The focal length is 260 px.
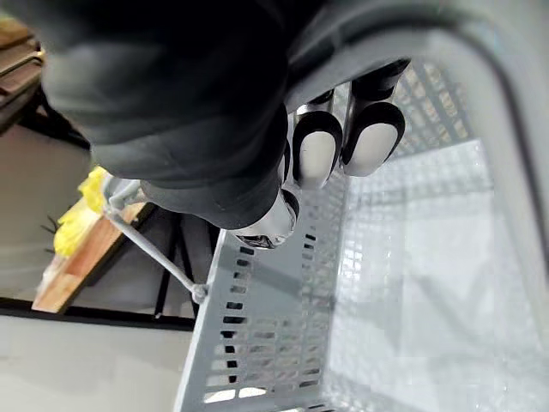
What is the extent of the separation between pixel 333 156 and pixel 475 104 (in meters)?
0.049

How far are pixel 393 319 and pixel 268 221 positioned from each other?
256 mm

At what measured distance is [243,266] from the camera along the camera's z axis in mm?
275

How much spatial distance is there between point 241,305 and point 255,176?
0.235 m

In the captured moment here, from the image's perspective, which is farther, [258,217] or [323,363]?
[323,363]

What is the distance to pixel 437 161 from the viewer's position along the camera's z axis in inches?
11.74

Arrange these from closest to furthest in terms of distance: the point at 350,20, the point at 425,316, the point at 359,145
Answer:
the point at 350,20 → the point at 359,145 → the point at 425,316

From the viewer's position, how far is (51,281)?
2.094ft

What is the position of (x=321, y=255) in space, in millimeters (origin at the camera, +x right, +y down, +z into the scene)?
(70, 52, 338)

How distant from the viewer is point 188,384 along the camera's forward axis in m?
0.225

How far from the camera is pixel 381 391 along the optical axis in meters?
0.279

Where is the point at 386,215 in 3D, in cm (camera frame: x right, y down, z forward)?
(14.8, 0.0, 32.1)

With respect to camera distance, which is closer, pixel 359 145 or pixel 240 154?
pixel 240 154

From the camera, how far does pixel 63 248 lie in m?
0.638

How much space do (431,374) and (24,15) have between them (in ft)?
1.134

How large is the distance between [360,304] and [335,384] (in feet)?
0.330

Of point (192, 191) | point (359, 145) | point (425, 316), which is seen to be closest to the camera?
point (192, 191)

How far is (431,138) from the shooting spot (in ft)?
0.967

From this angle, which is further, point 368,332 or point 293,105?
point 368,332

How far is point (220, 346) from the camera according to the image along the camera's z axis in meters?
0.249

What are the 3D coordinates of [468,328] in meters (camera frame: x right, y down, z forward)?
(0.187, 0.104, 0.238)

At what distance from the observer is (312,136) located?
0.093m

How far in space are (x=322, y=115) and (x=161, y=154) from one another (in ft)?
0.200
